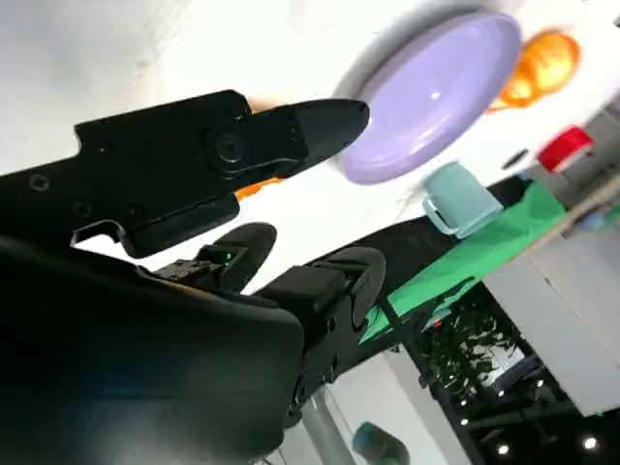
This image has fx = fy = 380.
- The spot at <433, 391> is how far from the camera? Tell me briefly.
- Roughly 78.8 cm from the viewpoint.
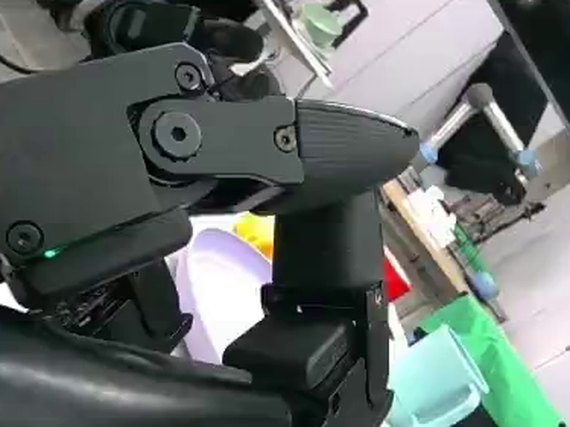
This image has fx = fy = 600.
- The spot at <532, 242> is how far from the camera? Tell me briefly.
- Roughly 302.2 cm from the viewpoint.
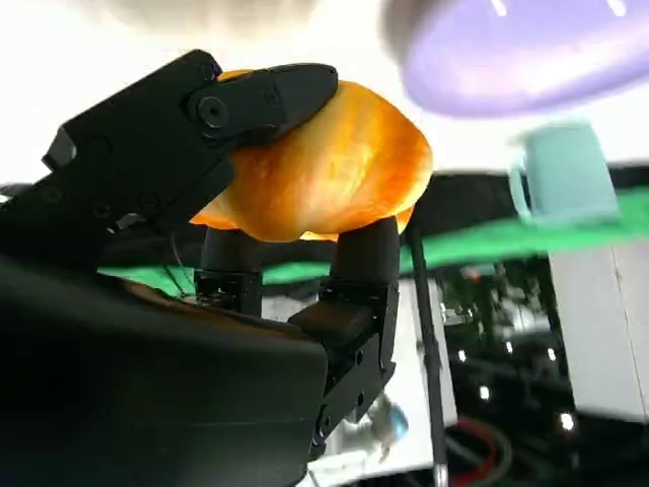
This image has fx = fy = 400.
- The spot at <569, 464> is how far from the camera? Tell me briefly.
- Roughly 309.9 cm from the viewpoint.
